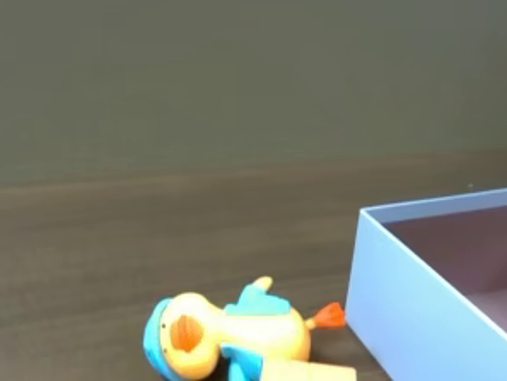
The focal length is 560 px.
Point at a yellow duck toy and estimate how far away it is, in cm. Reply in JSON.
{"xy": [253, 330], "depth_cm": 32.7}
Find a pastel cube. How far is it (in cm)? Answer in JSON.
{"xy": [332, 380], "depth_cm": 28.5}
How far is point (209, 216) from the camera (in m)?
0.547
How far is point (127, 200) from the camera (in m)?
0.573
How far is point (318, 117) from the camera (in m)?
0.649
